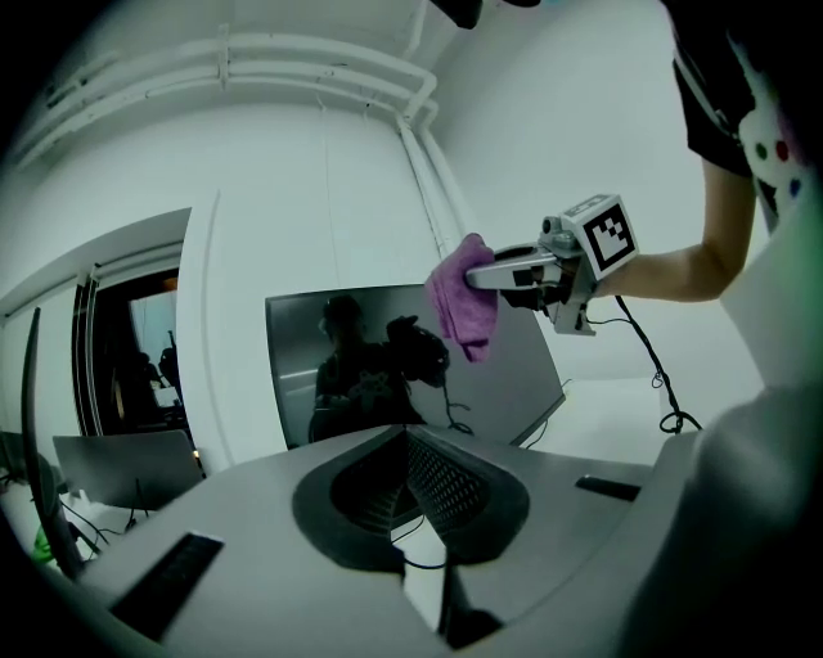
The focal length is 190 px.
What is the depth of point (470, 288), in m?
0.23
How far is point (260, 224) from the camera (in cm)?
58.0
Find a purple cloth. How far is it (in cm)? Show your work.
Position in the image: (467, 311)
Edges: (432, 302), (496, 296)
Size in pixels = sqrt((496 - 432)^2 + (302 - 296)^2) = 64 px
Actual size: about 8.2 cm
Distance = focal length * actual size / size in pixels = 190 * 8.2 / 64 = 24.3 cm
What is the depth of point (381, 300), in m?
0.32
